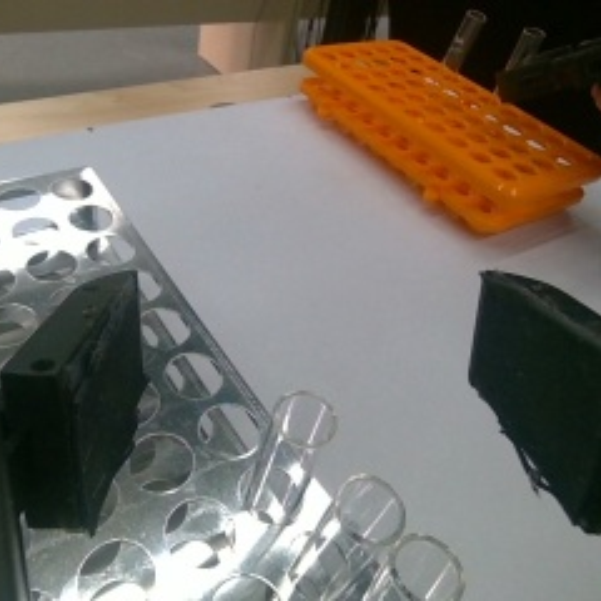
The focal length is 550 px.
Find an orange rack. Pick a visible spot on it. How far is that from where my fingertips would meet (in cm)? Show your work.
Where the fingertips would meet: at (301, 310), depth ≈ 11.2 cm
Orange rack: at (489, 164), depth ≈ 37.8 cm
Ahead = object depth − fingertip depth = 37.8 − 11.2 = 26.6 cm
Right of the fingertips ≈ 15.5 cm
Down from the fingertips ≈ -9.8 cm
Total distance = √(ahead² + right² + down²) = √(26.6² + 15.5² + (-9.8)²) = 32.3 cm
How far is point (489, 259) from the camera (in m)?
0.380
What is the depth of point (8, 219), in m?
0.224
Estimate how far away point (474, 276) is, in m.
0.362
